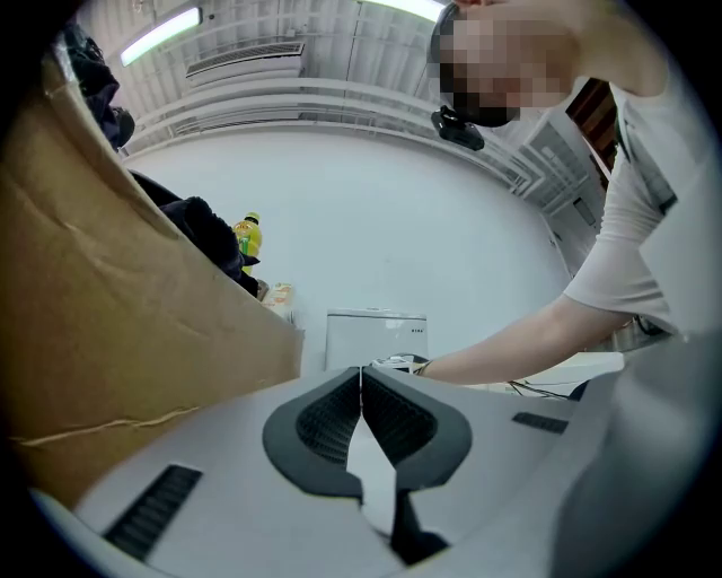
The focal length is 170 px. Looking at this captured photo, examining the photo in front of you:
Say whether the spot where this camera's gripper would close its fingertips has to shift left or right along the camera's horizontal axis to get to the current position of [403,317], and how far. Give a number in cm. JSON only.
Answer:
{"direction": "right", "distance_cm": 14.2}

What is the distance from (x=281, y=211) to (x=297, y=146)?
878mm

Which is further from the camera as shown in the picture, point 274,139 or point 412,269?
point 274,139

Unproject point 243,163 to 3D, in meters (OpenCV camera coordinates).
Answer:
(-0.946, -1.005, 1.035)

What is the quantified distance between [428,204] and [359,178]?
0.560 meters

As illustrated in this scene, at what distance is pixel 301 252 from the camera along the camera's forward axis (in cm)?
83.5

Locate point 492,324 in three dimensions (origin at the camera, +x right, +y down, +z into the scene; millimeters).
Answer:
(830, 236, 899)

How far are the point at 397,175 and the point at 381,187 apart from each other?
281 mm

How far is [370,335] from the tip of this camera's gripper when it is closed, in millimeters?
434

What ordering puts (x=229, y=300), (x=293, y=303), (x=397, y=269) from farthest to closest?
(x=397, y=269) > (x=293, y=303) > (x=229, y=300)

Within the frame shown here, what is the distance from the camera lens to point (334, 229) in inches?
36.51

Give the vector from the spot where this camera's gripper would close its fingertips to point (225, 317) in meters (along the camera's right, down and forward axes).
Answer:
(-0.137, -0.024, 0.027)

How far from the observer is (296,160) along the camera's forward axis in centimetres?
113.0

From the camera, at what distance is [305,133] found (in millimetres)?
1331

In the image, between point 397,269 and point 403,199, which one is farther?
point 403,199

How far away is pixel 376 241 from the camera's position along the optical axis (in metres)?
0.949

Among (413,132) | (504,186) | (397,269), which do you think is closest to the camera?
(397,269)

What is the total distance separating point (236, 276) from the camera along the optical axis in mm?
159

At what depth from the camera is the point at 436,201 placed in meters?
1.228

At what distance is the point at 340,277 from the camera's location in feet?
2.697

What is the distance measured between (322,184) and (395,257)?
0.728 metres

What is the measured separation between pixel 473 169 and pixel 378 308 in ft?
7.729

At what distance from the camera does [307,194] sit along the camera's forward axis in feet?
3.278

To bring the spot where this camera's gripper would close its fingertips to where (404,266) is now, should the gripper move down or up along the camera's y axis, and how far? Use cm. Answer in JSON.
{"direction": "up", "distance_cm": 16.4}

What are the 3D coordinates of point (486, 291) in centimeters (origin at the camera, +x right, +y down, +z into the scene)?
(84.5, 3.2, 98.3)

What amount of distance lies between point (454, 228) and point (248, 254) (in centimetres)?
130.7

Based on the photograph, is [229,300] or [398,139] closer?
[229,300]
